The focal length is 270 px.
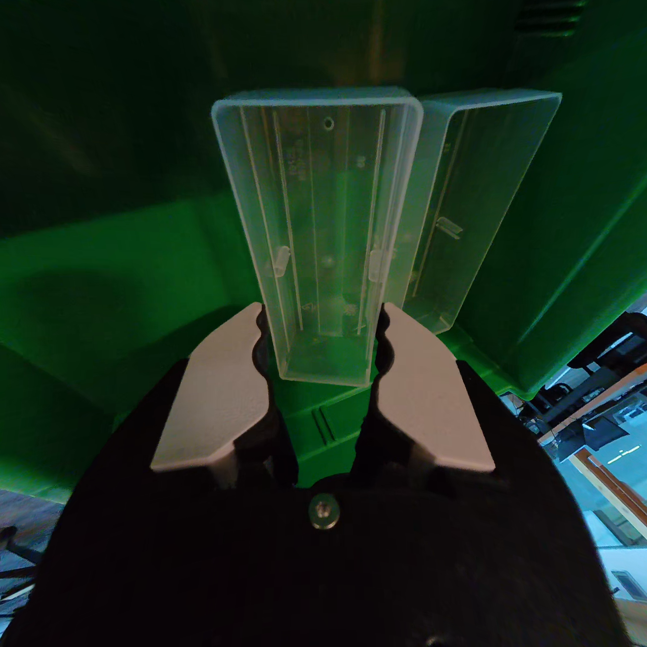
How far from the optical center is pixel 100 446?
167mm

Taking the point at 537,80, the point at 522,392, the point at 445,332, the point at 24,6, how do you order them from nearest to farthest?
1. the point at 24,6
2. the point at 537,80
3. the point at 522,392
4. the point at 445,332

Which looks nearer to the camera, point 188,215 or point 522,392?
point 188,215

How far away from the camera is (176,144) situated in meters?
0.102

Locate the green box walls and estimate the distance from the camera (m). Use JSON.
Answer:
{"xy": [560, 245], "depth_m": 0.140}

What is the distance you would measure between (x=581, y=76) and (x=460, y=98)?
0.181 ft

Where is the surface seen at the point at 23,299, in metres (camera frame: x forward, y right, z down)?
(0.116, -0.129, -0.010)

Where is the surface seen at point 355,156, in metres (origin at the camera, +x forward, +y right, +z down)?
(0.106, 0.013, -0.065)

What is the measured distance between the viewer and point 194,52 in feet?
0.289

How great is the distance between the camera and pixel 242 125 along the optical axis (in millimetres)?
88

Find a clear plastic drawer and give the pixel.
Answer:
(322, 210)

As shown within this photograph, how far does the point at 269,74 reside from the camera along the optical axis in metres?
0.098

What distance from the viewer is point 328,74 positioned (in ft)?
0.345

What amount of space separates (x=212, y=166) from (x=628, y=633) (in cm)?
717.4

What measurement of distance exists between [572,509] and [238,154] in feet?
0.412

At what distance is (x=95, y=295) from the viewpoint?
0.127 m

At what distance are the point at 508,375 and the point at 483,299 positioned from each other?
0.059 metres

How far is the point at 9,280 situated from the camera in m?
0.110
